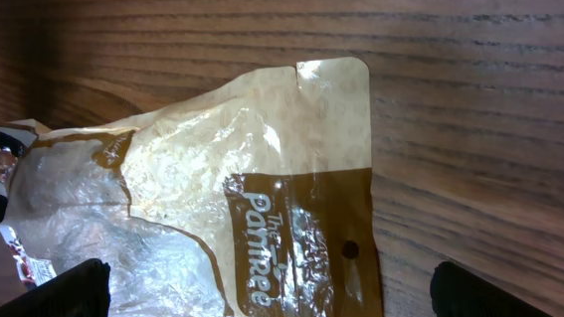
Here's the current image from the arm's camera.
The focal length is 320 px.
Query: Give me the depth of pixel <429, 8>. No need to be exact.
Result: About 4 in.
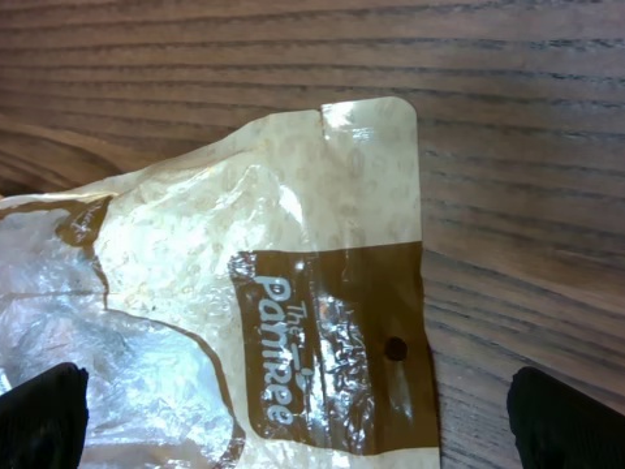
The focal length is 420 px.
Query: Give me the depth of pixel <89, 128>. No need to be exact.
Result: About 7 in.
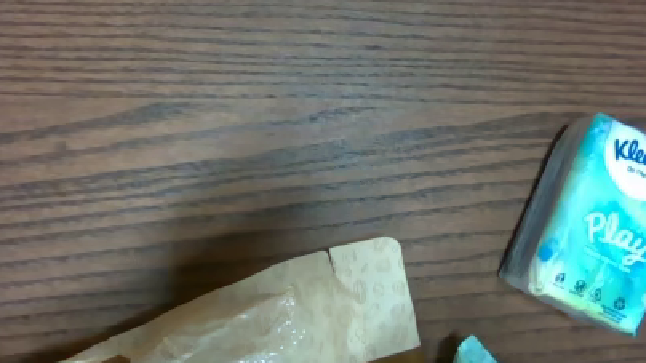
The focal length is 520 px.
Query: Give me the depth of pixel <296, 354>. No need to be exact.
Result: About 7 in.
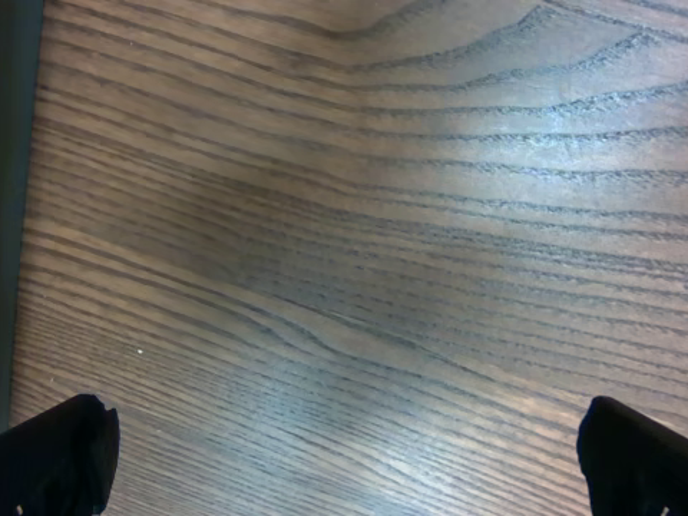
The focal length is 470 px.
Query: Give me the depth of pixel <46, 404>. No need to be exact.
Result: About 8 in.
